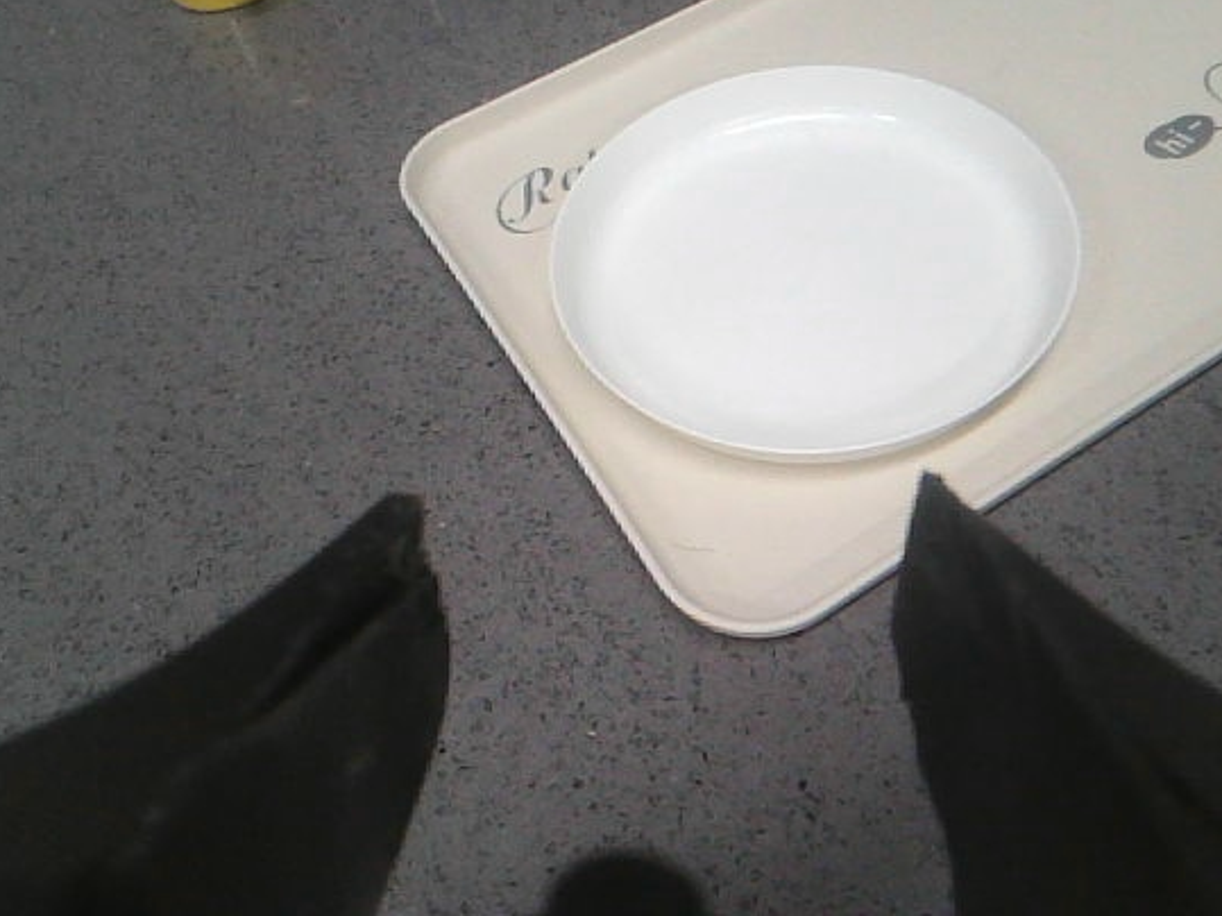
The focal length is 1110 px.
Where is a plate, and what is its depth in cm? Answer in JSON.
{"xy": [817, 259], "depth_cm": 40.6}
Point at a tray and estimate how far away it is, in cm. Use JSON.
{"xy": [1204, 71], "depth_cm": 44.9}
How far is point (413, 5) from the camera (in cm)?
55.1
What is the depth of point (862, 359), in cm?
37.5
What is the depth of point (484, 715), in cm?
31.6
